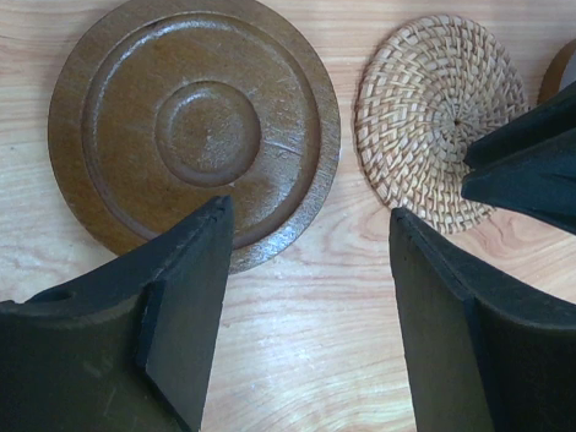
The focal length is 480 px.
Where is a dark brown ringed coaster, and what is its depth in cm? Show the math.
Location: (194, 125)
Edge pixels: (52, 103), (338, 148)
Size in pixels = √((338 - 52)² + (148 - 103)²) = 290 px
Physical size ≈ 10.9 cm
Distance from the camera = focal length × physical size / size in pixels = 480 × 10.9 / 290 = 18.0 cm
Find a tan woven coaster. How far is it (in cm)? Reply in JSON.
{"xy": [441, 136], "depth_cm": 23.4}
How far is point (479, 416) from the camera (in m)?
0.069
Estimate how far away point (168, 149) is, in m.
0.178
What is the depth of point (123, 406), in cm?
7.0
